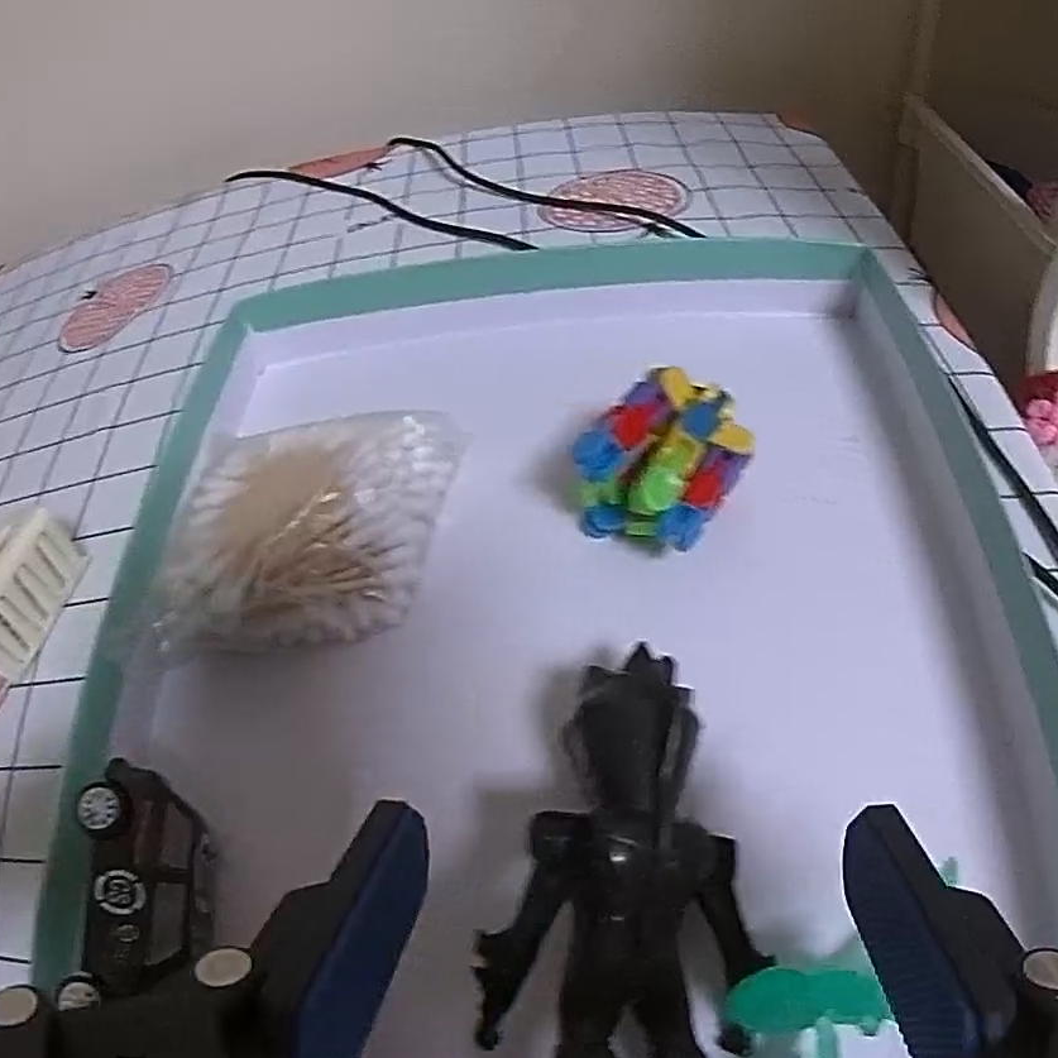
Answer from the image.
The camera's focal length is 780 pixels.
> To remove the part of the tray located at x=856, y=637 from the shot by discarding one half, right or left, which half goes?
right
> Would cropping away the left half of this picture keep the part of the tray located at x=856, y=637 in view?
yes
